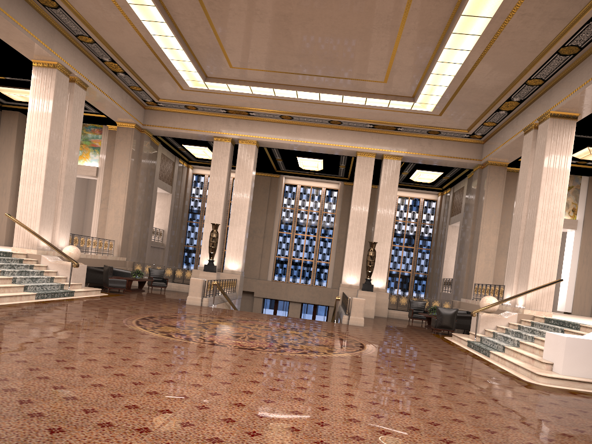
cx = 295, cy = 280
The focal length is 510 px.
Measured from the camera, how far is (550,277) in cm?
1346

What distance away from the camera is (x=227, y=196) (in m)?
21.0

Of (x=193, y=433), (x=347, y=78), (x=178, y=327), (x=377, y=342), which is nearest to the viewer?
(x=193, y=433)

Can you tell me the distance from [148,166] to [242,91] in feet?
20.9

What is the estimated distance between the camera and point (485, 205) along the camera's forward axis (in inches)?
755

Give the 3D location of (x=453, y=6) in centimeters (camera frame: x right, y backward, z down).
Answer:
(339, -1095, -590)

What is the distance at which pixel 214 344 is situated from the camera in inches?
334

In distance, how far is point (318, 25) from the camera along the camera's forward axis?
12539 mm

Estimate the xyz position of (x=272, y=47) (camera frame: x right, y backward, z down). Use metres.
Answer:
(-0.66, -14.06, -6.44)

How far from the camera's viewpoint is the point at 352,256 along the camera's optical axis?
66.2 feet

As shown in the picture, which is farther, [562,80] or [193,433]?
[562,80]

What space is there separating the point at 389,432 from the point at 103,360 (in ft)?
11.8

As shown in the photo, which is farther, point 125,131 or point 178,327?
point 125,131

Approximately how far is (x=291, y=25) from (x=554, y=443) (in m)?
11.4

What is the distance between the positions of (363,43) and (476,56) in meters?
2.89

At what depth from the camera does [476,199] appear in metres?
19.9

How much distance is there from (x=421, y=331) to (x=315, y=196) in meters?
13.8

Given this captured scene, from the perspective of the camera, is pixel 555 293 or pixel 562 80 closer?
pixel 562 80

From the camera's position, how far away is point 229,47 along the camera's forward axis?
569 inches

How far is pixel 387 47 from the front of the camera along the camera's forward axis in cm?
1323

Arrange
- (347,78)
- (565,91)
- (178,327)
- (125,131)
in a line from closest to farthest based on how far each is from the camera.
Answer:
(178,327) < (565,91) < (347,78) < (125,131)

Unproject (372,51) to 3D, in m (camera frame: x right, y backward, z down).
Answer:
(2.05, -13.61, -6.11)

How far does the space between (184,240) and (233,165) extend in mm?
4974
